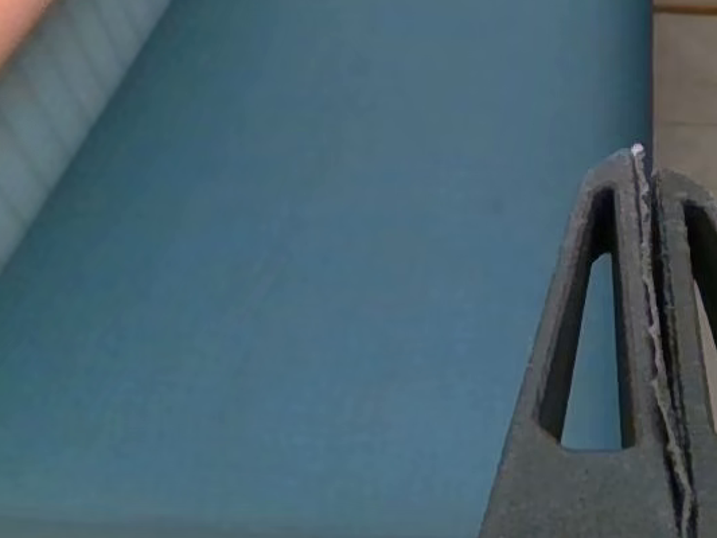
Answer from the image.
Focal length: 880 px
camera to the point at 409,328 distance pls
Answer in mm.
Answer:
657 millimeters.
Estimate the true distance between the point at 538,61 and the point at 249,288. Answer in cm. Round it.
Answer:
35 centimeters.
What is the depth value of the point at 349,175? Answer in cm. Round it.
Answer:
77 centimeters.
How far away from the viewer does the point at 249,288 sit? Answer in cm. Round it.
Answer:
71 centimeters.
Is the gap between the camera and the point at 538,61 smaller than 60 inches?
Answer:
Yes.
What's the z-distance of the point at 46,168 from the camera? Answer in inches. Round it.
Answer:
32 inches.
